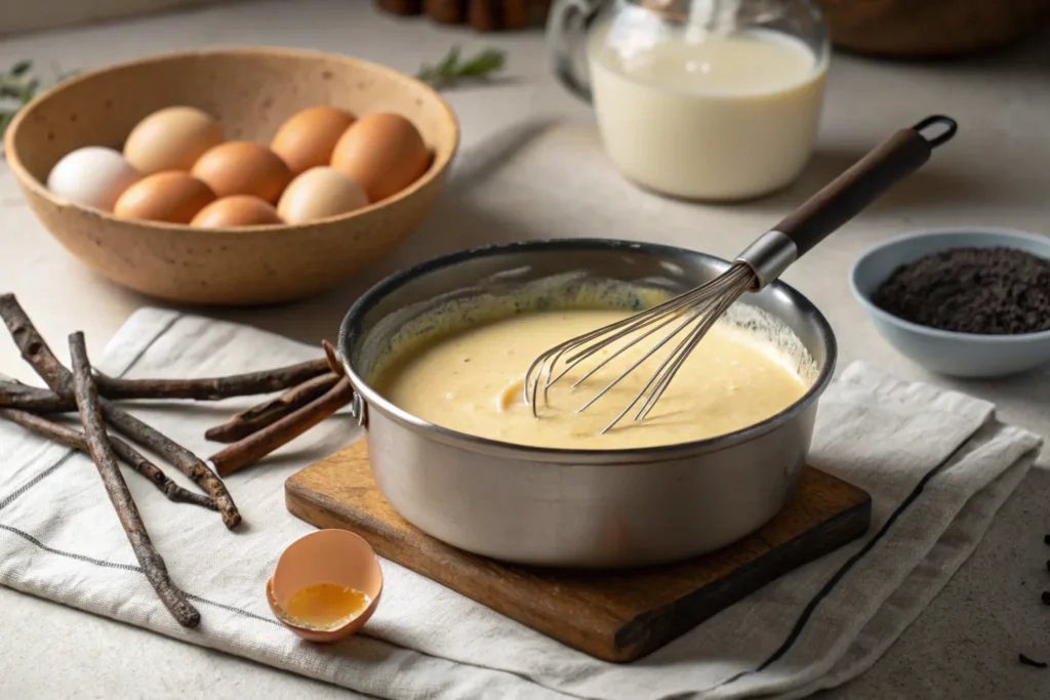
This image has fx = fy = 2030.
Prompt: What's the distance from my viewpoint to the vanilla bean stick at (122, 487)? Reply in plain English.
Response: That's 85.6 centimeters.

Prompt: I need to know: is the metal whisk nearer the camera than the brown egg at (164, 199) is? (yes/no)
Response: Yes.

Prompt: Kindly provide the distance between the spot at (784, 142) and the stainless steel saucepan at (562, 479). Reply in plain English.
Response: Straight line: 44.2 centimeters.

Prompt: Report the depth value at the wooden object in background at (587, 595). Reply in plain English.
Response: I'd estimate 78.7 centimeters.

Prompt: Please compare the white egg at (91, 176) and the stainless steel saucepan and say which is nearer to the camera. Reply in plain English.
Response: The stainless steel saucepan is closer.

Prompt: From this vantage point, how far off is the spot at (163, 541)? Reply in plain English.
Response: Roughly 84.4 centimeters.

Prompt: From this vantage point, how far off is the spot at (784, 142)? Reply in plain English.
Response: It's 114.8 centimeters away.

